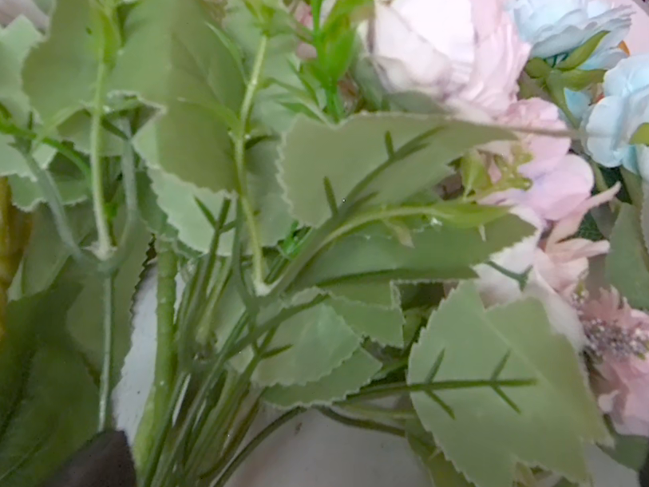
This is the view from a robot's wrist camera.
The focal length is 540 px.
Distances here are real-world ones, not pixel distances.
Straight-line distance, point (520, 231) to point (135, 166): 90 mm.
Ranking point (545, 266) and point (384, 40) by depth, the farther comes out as point (545, 266).
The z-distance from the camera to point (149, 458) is 142 mm.
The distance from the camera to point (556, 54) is 219 mm.
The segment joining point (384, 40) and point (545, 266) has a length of 70 mm.
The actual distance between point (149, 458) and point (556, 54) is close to 204 mm.
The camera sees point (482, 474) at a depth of 136 mm.
